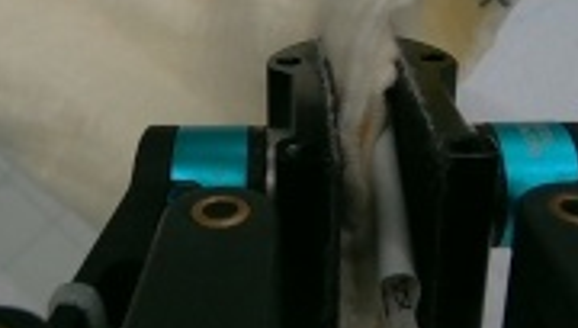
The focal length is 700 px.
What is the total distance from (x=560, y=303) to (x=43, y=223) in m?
0.137

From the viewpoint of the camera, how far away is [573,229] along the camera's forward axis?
0.224ft

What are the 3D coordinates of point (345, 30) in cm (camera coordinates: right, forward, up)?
(0.9, 11.3, 2.2)

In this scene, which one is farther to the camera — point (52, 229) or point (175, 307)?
point (52, 229)

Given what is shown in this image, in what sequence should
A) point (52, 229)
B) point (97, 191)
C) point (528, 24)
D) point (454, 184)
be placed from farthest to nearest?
point (528, 24) > point (52, 229) > point (97, 191) > point (454, 184)

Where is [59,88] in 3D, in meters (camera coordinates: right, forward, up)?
(-0.048, 0.145, 0.016)

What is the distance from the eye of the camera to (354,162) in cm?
9.7

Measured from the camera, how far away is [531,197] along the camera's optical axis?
73mm

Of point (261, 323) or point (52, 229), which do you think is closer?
point (261, 323)

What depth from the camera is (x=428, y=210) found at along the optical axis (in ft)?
0.268

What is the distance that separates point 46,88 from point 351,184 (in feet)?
0.261

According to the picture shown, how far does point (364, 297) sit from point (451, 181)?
0.92 inches

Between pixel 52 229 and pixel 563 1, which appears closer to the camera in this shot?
pixel 52 229

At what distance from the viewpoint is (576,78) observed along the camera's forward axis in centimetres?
18.8

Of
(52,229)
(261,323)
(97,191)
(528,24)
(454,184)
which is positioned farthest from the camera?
(528,24)

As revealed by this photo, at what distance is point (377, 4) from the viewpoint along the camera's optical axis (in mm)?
112

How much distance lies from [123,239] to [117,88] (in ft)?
0.250

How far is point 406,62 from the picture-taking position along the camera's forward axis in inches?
3.94

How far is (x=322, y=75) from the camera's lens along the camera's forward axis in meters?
0.097

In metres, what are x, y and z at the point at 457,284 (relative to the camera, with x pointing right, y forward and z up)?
(0.019, 0.082, -0.013)

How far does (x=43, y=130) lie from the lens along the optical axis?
145 millimetres

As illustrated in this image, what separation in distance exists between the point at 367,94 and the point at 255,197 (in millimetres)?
36

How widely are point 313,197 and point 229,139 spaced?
13 millimetres
